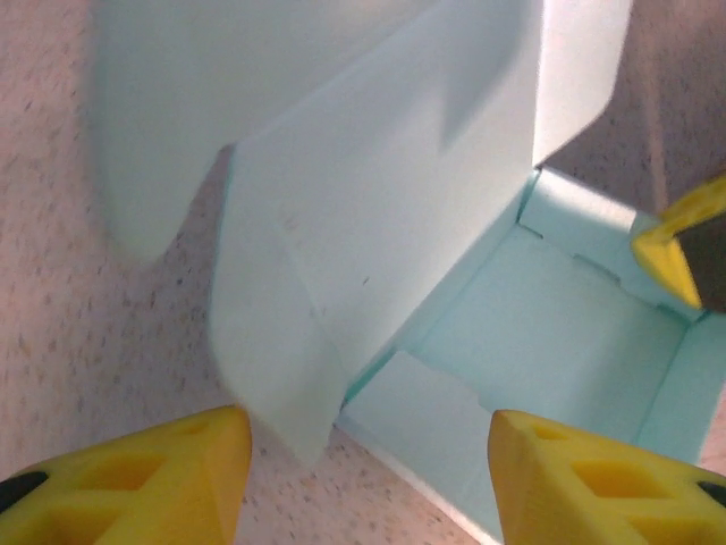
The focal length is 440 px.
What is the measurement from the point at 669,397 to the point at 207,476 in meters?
0.203

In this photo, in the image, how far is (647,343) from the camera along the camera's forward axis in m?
0.221

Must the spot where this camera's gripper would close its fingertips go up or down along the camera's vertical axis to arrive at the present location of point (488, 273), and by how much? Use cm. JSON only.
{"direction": "up", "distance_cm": 3.4}

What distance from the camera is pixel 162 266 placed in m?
0.219

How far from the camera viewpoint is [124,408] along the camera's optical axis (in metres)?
0.193

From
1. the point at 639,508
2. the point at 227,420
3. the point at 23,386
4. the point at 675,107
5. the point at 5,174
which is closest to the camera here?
the point at 639,508

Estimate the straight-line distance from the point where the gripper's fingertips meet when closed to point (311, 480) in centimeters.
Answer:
11.4

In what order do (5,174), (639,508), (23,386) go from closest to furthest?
1. (639,508)
2. (23,386)
3. (5,174)

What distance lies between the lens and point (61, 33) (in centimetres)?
26.8

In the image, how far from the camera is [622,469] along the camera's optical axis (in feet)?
0.227

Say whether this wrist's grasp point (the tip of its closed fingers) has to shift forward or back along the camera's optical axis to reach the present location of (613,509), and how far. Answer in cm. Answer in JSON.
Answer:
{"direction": "back", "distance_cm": 3.6}

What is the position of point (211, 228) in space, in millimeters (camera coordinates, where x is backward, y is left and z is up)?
(-229, 79, 22)

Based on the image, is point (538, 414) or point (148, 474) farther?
point (538, 414)

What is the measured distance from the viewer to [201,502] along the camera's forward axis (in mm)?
69

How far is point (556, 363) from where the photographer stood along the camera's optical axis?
21.5cm

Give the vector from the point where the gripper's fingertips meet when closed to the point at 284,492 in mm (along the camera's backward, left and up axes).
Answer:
(-94, 35, -59)

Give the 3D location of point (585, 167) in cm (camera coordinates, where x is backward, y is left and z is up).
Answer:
(-27.2, -13.8, 6.5)

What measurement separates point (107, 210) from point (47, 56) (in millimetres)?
116

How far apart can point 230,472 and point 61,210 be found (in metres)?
0.204

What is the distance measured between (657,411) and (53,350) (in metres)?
0.273

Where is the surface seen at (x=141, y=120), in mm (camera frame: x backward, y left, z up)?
(-250, 127, 86)

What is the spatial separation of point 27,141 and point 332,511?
0.810 feet

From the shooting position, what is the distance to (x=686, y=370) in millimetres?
197

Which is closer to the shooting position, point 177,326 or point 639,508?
point 639,508

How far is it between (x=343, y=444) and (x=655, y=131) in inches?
11.06

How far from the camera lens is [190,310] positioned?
0.695 ft

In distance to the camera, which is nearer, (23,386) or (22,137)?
(23,386)
